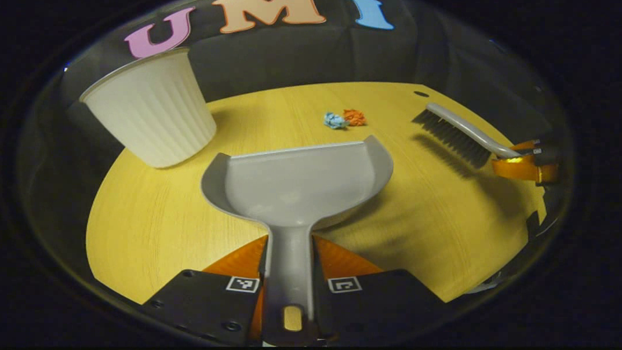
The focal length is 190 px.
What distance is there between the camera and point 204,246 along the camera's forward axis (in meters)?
0.18

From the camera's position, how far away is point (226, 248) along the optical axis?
0.580 ft

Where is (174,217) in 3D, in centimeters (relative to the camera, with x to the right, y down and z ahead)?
(-19.1, 7.0, 20.5)

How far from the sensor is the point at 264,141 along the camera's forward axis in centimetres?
33.1

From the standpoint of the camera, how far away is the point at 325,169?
0.728 ft

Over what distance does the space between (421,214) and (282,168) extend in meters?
0.19

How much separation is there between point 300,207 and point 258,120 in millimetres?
295

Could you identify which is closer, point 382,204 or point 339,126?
point 382,204

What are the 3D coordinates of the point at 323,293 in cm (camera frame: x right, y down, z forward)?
(0.7, 6.2, 6.9)

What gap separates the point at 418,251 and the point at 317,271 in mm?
139

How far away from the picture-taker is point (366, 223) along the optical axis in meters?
0.20

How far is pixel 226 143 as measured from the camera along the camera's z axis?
0.33 meters

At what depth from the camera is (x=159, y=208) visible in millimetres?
215

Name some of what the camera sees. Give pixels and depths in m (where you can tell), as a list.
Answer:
- grey dustpan [300, 184]: 0.209 m
- white ribbed garbage bin [152, 115]: 0.183 m
- yellow desktop [167, 222]: 0.198 m
- broom [460, 135]

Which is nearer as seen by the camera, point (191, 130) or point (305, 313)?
point (305, 313)

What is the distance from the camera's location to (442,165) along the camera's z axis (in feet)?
0.85

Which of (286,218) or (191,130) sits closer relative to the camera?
(286,218)

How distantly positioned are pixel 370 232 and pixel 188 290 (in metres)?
0.18
